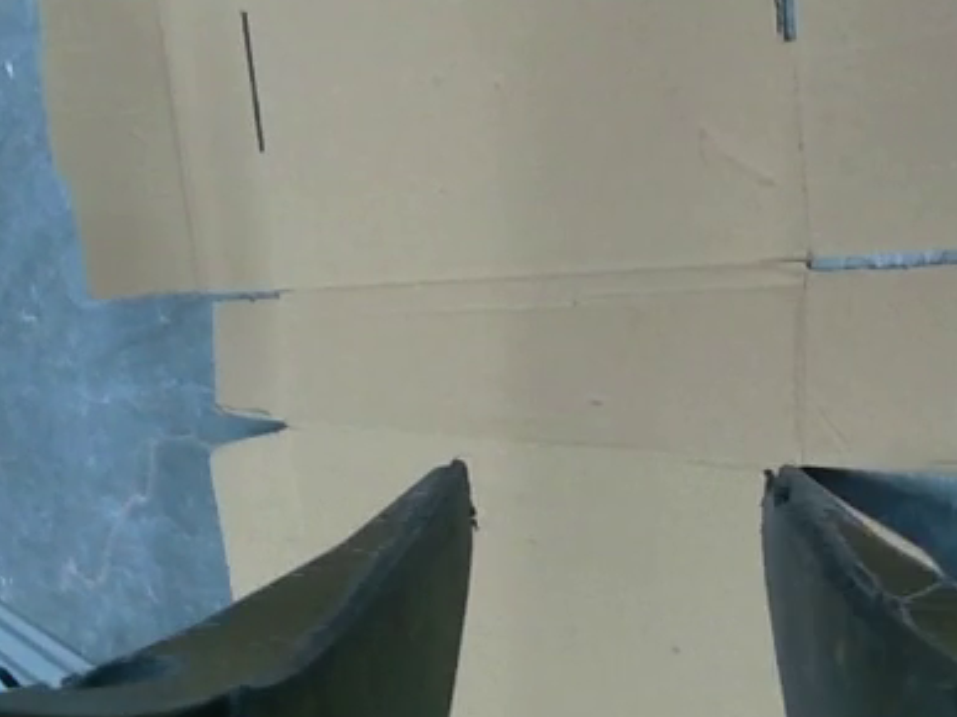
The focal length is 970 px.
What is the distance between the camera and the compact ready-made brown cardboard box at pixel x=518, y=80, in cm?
32.5
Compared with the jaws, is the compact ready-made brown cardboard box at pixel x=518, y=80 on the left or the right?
left
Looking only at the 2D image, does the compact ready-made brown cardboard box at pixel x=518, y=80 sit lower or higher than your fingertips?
higher
